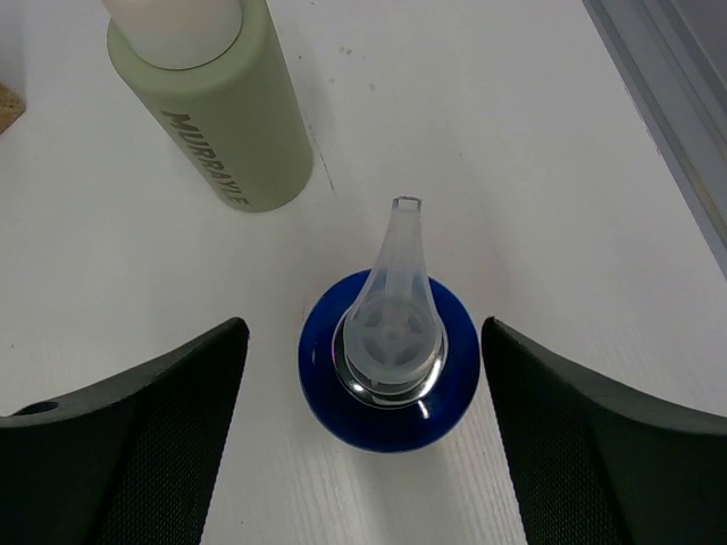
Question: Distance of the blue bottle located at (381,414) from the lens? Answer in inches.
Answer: 4.7 in.

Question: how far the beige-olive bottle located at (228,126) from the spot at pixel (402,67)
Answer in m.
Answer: 0.166 m.

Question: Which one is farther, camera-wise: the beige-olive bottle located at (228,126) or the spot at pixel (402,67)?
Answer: The spot at pixel (402,67).

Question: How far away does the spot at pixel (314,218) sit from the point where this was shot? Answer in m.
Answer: 0.283 m.

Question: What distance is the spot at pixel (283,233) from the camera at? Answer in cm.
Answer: 28.1 cm.

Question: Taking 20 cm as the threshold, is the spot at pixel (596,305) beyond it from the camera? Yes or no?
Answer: Yes.

